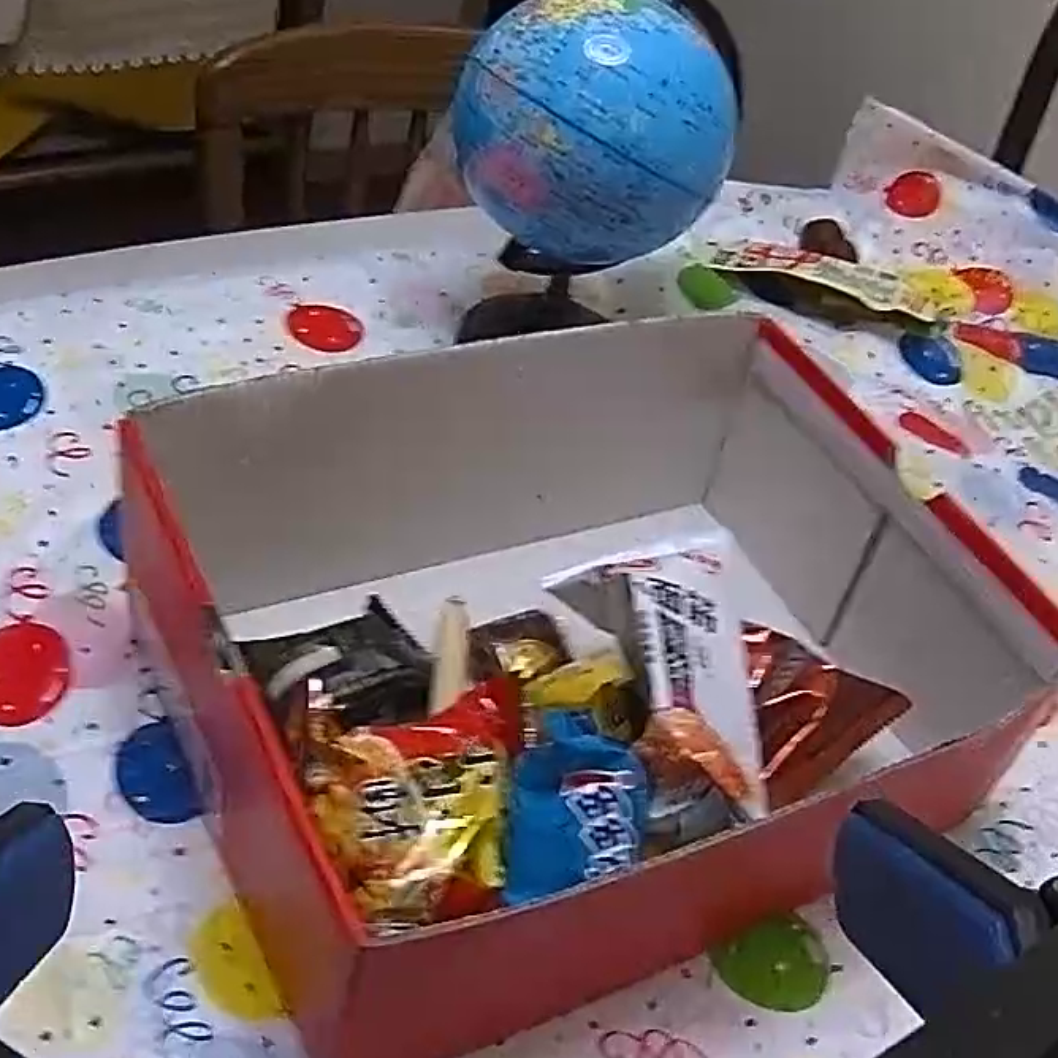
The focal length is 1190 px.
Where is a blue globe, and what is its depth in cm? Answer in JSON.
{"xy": [594, 121], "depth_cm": 50.1}
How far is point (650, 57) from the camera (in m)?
0.50
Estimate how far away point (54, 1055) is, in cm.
32.5
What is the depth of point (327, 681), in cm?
41.8
